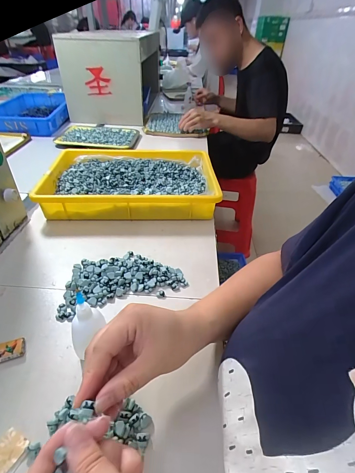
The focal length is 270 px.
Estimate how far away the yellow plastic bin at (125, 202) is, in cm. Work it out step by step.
Endpoints: (29, 192), (222, 192)
Physical size ≈ 44.5 cm
Size in the image = 222 - 29 = 193 px
Depth = focal length * physical size / size in the image = 270 * 44.5 / 193 = 62.3 cm
